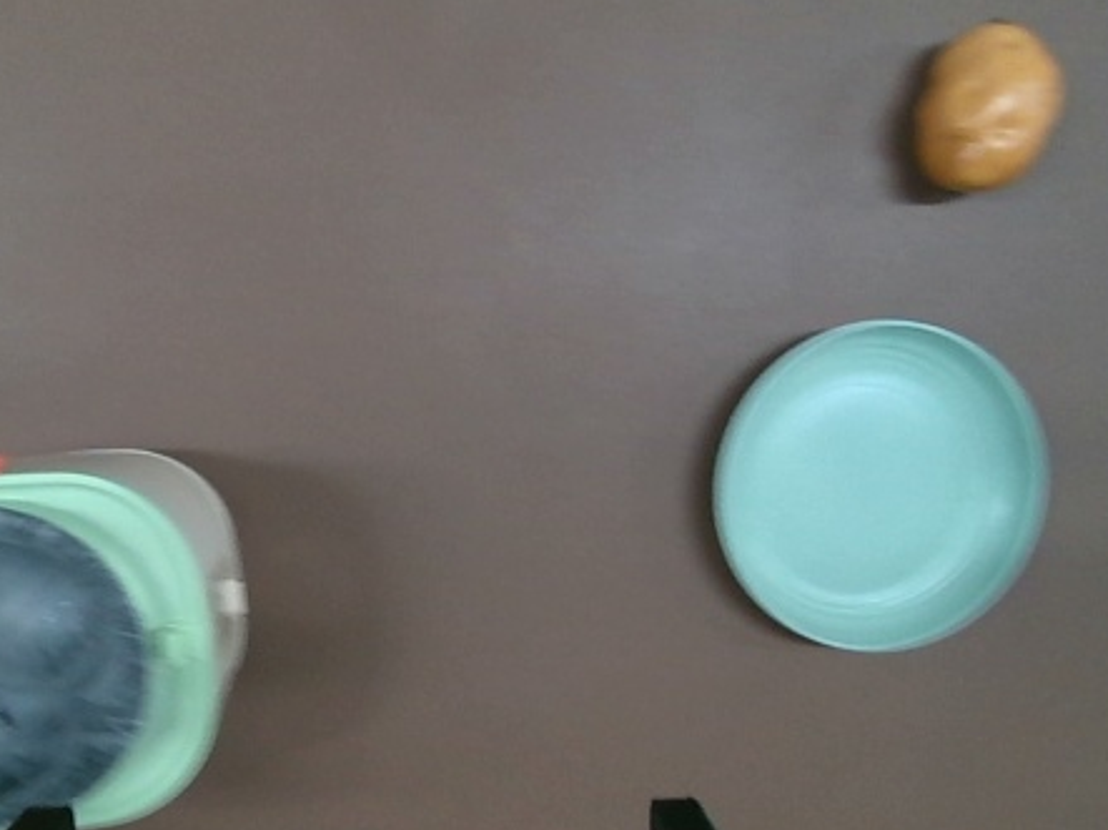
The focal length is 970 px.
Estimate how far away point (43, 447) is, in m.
0.571
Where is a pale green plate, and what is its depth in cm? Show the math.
Pixel: (883, 455)
Opposite edges: (715, 486), (1046, 486)
Size in the image = 1046 - 715 = 331 px
Real size: about 20.1 cm
Depth = focal length * real size / size in the image = 970 * 20.1 / 331 = 58.9 cm
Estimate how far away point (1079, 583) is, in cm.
60.6
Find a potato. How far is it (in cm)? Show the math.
Pixel: (988, 106)
Opposite edges: (990, 23), (990, 186)
Size in the image = 186 - 23 = 163 px
Real size: about 8.8 cm
Depth = focal length * real size / size in the image = 970 * 8.8 / 163 = 52.4 cm
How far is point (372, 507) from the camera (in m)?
0.583
